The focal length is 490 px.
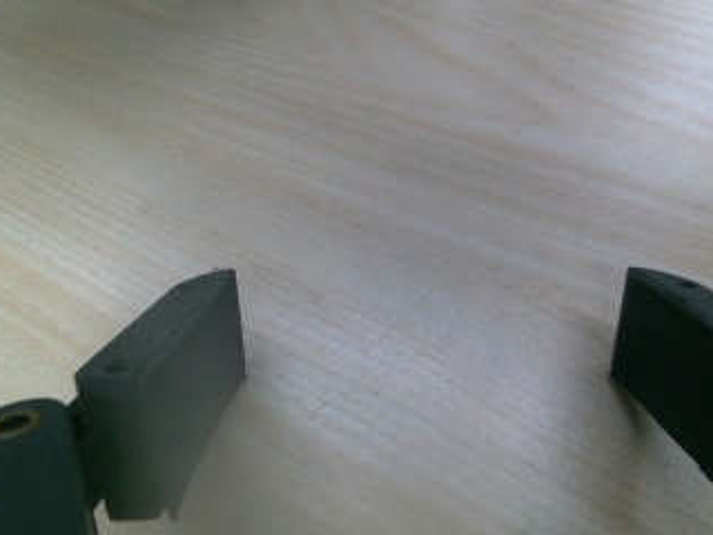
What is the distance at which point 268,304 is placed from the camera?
0.12 m

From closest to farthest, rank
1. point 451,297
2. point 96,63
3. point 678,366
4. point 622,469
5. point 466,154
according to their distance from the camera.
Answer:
point 678,366 < point 622,469 < point 451,297 < point 466,154 < point 96,63

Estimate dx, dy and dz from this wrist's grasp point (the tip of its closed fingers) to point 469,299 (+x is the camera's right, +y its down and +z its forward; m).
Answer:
(0.011, 0.001, 0.001)

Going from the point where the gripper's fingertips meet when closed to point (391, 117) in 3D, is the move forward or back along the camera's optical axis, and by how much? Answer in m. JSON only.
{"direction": "forward", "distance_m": 0.030}

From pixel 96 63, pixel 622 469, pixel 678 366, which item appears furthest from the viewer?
pixel 96 63

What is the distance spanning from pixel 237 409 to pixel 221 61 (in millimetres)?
111

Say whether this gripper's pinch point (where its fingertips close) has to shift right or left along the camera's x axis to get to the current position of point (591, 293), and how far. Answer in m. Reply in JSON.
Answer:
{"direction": "right", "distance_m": 0.040}

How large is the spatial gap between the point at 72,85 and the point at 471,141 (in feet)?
0.41

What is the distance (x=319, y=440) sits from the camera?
0.327ft

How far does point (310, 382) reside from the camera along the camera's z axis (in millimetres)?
105

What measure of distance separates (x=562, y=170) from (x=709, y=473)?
3.31 inches

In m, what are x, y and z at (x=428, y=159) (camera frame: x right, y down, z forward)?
(0.020, -0.030, 0.133)

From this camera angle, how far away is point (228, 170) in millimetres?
135

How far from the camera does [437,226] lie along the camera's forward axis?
0.403 ft

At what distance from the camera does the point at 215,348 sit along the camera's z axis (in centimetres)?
8.1

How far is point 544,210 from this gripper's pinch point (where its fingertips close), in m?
0.04

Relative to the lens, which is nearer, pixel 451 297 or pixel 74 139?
pixel 451 297

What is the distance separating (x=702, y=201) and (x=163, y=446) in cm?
13.7

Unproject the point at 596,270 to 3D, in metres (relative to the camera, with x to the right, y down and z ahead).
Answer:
(0.058, 0.001, 0.114)

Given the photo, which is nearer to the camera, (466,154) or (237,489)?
(237,489)

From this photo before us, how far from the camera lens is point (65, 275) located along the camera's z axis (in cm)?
12.2

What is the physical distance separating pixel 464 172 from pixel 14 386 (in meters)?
0.12

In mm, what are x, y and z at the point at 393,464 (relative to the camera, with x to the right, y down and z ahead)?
(8, 39, 97)

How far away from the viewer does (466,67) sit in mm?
150

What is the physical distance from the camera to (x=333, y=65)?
15.3cm

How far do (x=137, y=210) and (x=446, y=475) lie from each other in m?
0.10

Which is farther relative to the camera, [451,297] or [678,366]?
[451,297]
